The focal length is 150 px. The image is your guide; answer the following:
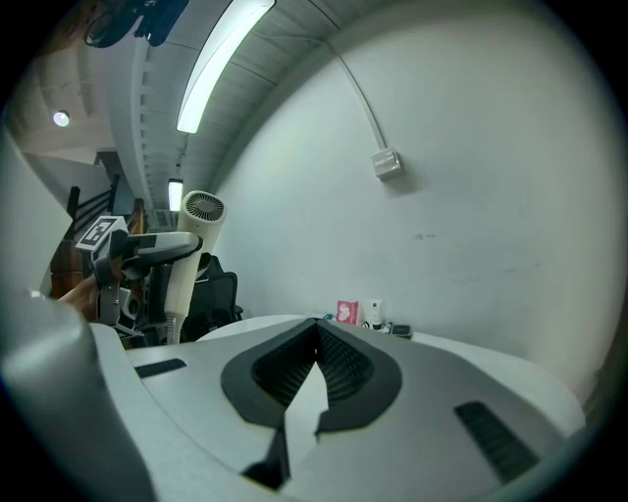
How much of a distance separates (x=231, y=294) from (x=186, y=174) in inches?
87.02

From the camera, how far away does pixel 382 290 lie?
50.2cm

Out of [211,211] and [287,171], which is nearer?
[211,211]

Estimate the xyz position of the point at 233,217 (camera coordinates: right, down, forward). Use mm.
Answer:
(-881, -336, 1455)

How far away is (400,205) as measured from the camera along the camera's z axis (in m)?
0.441

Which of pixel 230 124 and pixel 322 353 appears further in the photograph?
pixel 230 124

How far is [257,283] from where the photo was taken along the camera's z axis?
1.159m

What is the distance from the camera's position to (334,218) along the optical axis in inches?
24.44

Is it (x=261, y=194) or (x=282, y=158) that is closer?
(x=282, y=158)

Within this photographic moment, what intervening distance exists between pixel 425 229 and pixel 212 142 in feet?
7.502

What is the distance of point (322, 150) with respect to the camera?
0.628 m

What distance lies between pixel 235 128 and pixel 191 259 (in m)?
1.968

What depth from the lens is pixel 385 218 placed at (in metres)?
0.480

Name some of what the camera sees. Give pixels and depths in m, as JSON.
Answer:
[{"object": "hair dryer", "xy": [183, 278], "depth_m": 0.154}]

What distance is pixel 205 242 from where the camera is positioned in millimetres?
203

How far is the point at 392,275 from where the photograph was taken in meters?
0.475

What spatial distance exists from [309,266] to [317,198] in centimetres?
33.2

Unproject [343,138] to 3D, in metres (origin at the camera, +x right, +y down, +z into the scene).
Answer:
(0.124, -0.473, 0.546)
